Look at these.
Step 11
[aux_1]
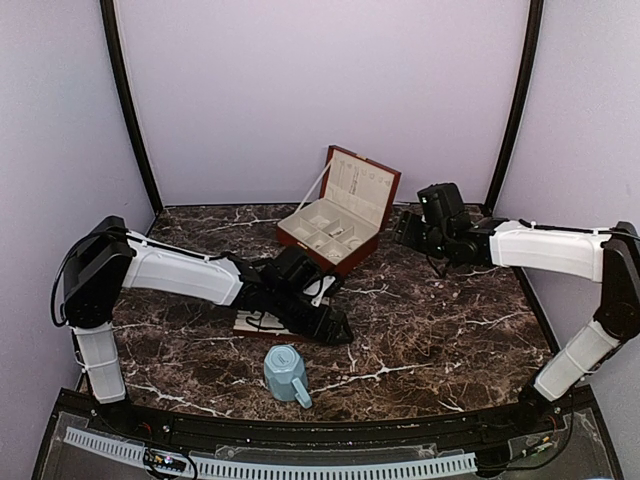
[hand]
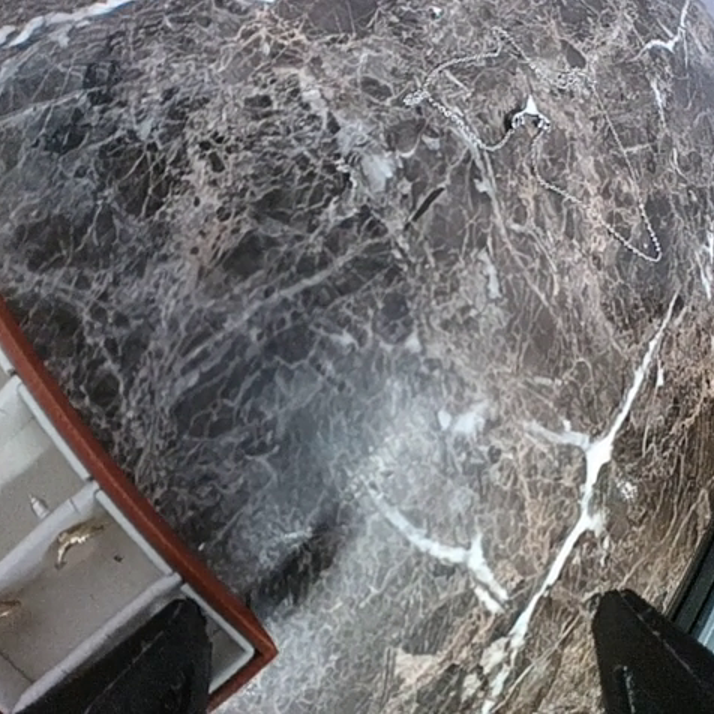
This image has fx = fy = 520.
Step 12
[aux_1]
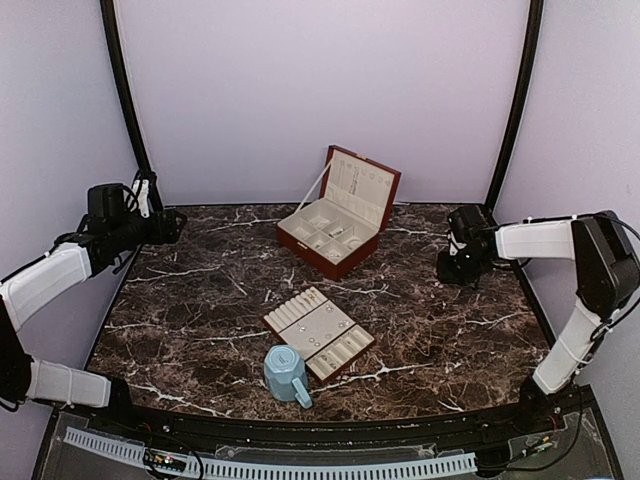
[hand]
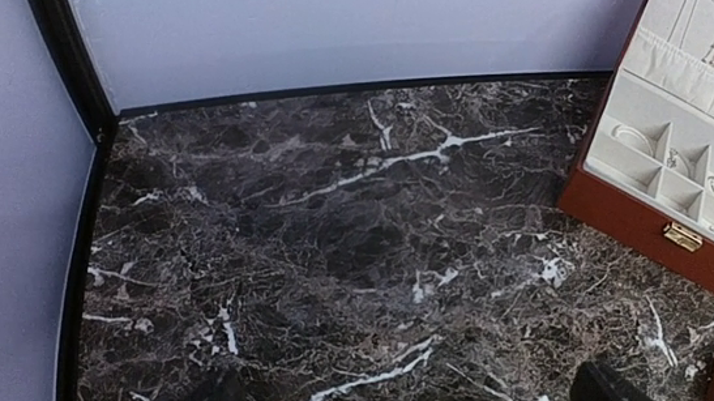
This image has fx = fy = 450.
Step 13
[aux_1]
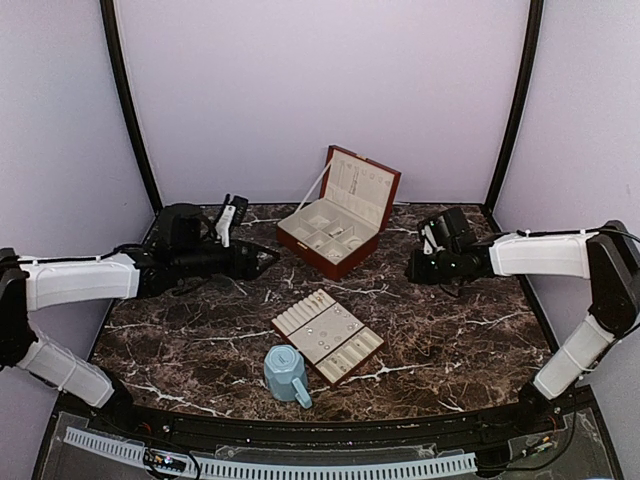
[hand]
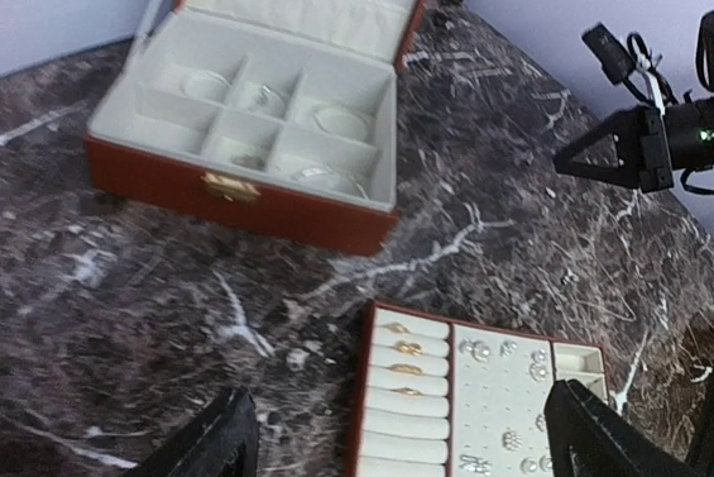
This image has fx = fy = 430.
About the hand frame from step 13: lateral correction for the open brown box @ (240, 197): Left
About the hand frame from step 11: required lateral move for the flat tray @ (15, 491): Left
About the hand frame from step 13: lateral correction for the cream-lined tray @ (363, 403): Left
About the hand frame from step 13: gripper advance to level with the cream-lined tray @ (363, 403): 4.0 in
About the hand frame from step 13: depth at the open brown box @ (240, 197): 11.0 in
